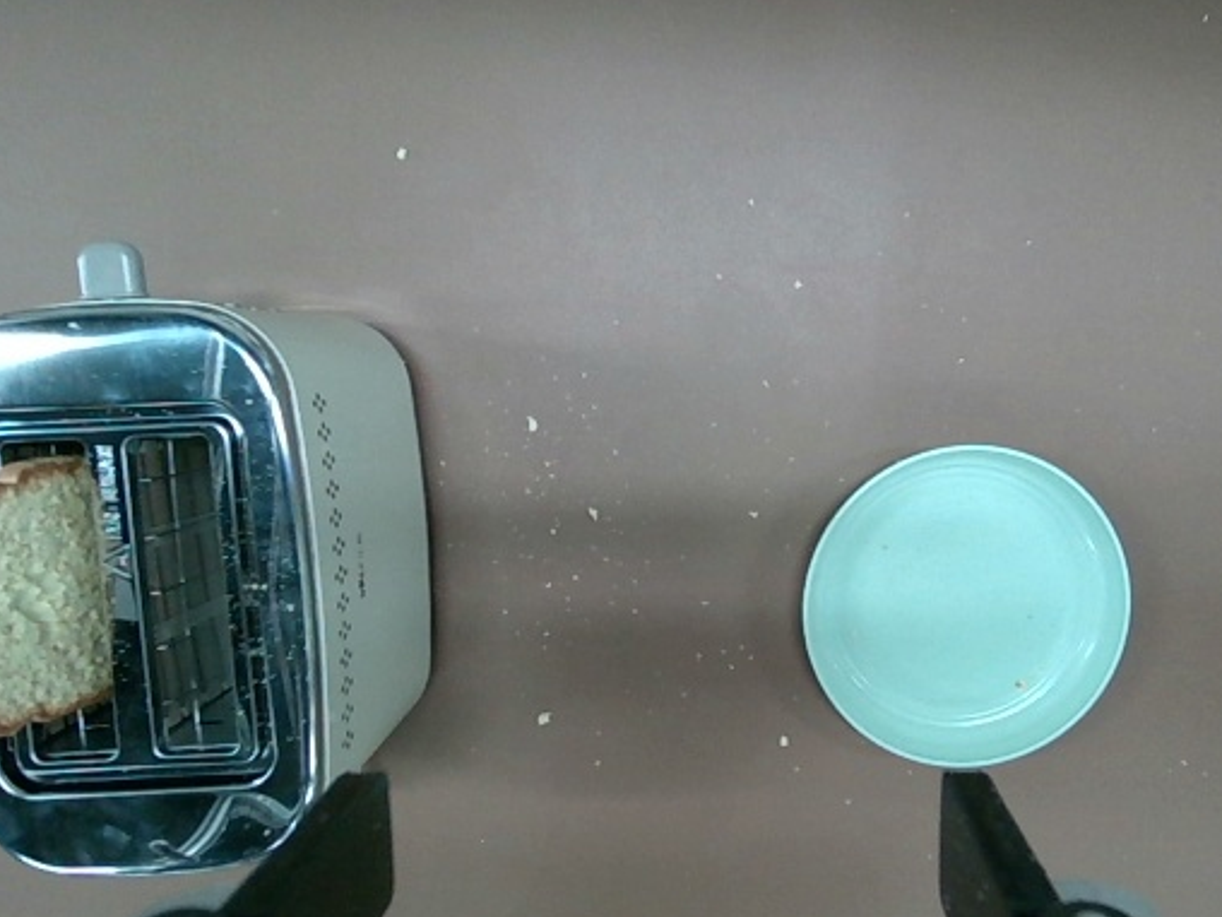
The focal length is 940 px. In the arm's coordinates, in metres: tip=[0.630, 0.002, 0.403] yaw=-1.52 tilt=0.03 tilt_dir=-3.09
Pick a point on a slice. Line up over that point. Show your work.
Slice: at (32, 658)
Going straight down, the gripper lands at: (710, 461)
Offset right in the picture ≈ -0.272 m
Offset up in the picture ≈ -0.047 m
Picture right, in the arm's axes = (cos(yaw), sin(yaw)) = (cos(-1.52), sin(-1.52)) = (0.051, -0.999)
Picture up, in the arm's axes = (-sin(yaw), cos(yaw)) = (0.999, 0.051)
Move = offset right × picture right + offset up × picture up = -0.272 × (0.051, -0.999) + (-0.047) × (0.999, 0.051) = (-0.061, 0.269) m
New position = tip + move = (0.630, 0.002) + (-0.061, 0.269) = (0.569, 0.271) m
Distance to move = √((-0.061)² + 0.269²) = 0.276 m
Lined up before moving (within 0.02 m)? 0.276 ≥ 0.02, so no
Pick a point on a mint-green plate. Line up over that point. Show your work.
Mint-green plate: at (968, 586)
Going straight down, the gripper lands at: (710, 461)
Offset right in the picture ≈ 0.158 m
Offset up in the picture ≈ -0.079 m
Picture right, in the arm's axes = (cos(yaw), sin(yaw)) = (cos(-1.52), sin(-1.52)) = (0.051, -0.999)
Picture up, in the arm's axes = (-sin(yaw), cos(yaw)) = (0.999, 0.051)
Move = offset right × picture right + offset up × picture up = 0.158 × (0.051, -0.999) + (-0.079) × (0.999, 0.051) = (-0.071, -0.162) m
New position = tip + move = (0.630, 0.002) + (-0.071, -0.162) = (0.559, -0.160) m
Distance to move = √((-0.071)² + (-0.162)²) = 0.177 m
Lined up before moving (within 0.02 m)? 0.177 ≥ 0.02, so no
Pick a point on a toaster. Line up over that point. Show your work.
Toaster: at (246, 439)
Going straight down, the gripper lands at: (710, 461)
Offset right in the picture ≈ -0.188 m
Offset up in the picture ≈ 0.039 m
Picture right, in the arm's axes = (cos(yaw), sin(yaw)) = (cos(-1.52), sin(-1.52)) = (0.051, -0.999)
Picture up, in the arm's axes = (-sin(yaw), cos(yaw)) = (0.999, 0.051)
Move = offset right × picture right + offset up × picture up = -0.188 × (0.051, -0.999) + 0.039 × (0.999, 0.051) = (0.029, 0.190) m
New position = tip + move = (0.630, 0.002) + (0.029, 0.190) = (0.659, 0.192) m
Distance to move = √(0.029² + 0.190²) = 0.192 m
Lined up before moving (within 0.02 m)? 0.192 ≥ 0.02, so no
